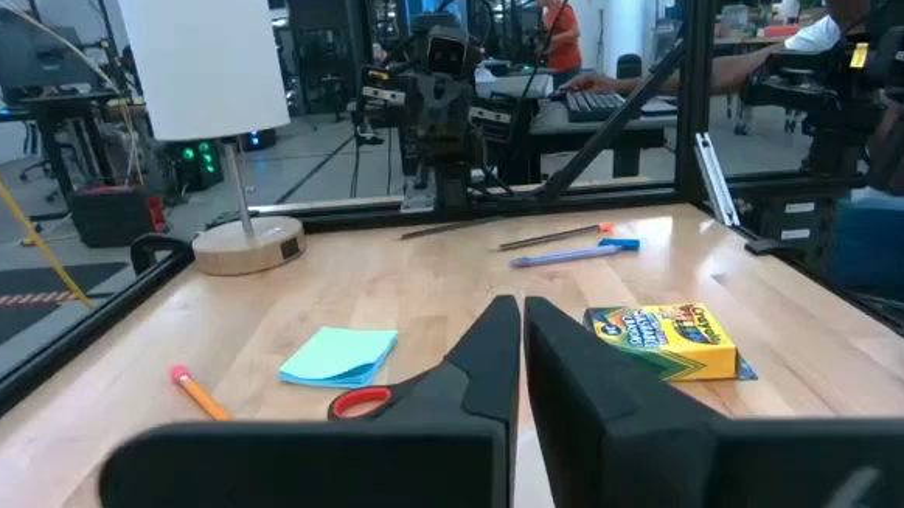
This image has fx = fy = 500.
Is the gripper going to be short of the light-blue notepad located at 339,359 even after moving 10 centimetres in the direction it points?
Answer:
Yes.
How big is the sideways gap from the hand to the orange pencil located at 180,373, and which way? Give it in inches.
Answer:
Left by 10.1 inches.
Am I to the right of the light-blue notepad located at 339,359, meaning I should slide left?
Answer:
Yes.
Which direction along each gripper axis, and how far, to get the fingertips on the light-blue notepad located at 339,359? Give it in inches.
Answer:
Left by 4.9 inches, down by 7.4 inches and forward by 10.3 inches.
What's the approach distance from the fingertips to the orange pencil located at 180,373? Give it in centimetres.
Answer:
Approximately 25.1 centimetres.
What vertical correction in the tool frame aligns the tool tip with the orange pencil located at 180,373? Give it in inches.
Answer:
Down by 7.7 inches.
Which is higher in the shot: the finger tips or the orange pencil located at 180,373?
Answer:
The finger tips.
